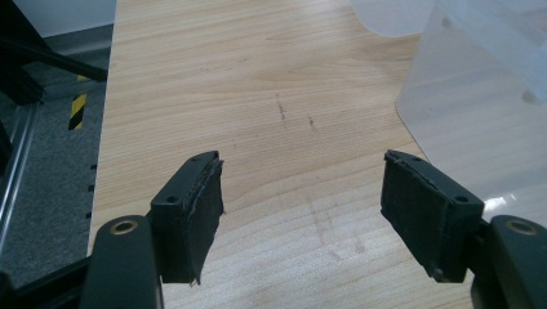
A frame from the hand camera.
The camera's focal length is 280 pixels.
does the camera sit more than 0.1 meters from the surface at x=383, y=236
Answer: Yes
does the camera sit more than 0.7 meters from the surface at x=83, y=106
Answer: Yes
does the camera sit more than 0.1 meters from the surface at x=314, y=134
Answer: Yes
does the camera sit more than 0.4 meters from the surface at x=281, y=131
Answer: No
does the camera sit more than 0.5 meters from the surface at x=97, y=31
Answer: Yes
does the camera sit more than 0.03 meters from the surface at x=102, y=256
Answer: Yes
